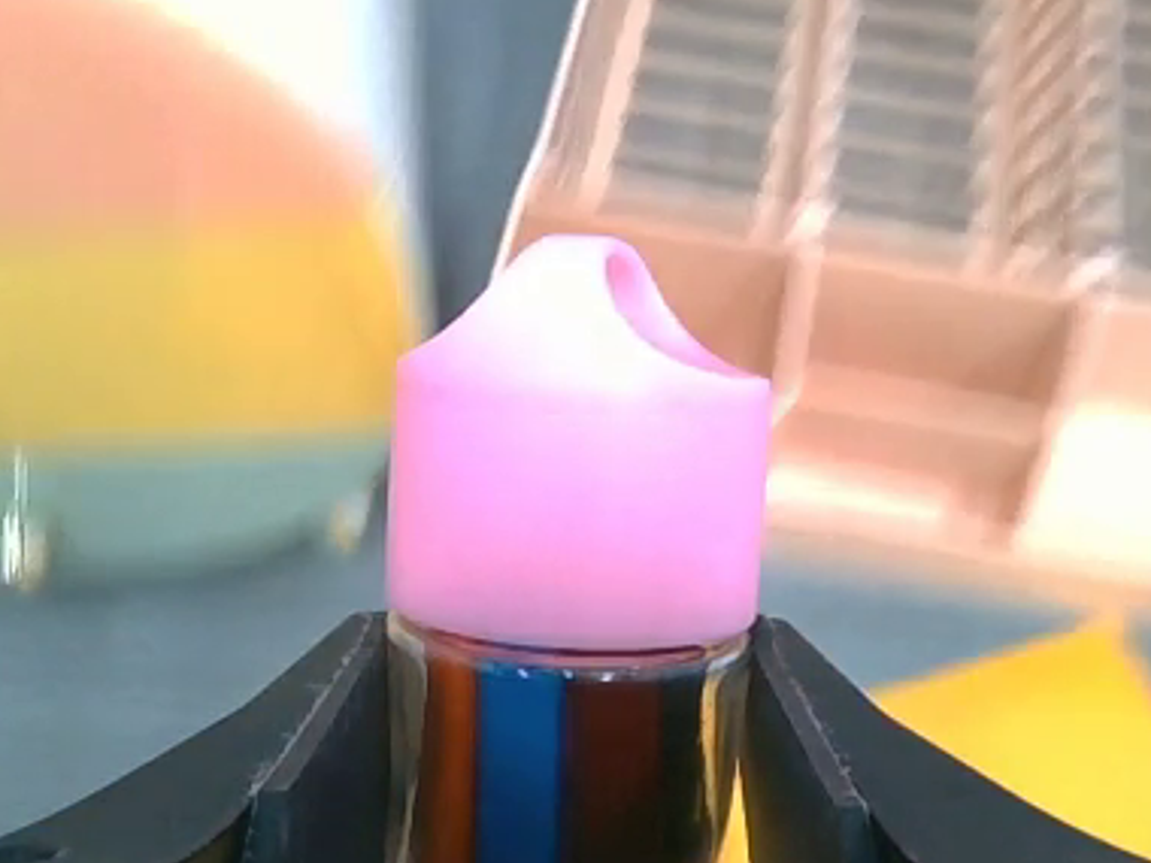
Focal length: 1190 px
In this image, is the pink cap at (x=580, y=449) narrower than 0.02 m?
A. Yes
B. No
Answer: B
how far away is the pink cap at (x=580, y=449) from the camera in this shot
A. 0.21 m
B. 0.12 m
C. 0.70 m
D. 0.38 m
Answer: B
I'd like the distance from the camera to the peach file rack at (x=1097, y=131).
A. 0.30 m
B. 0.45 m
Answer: B
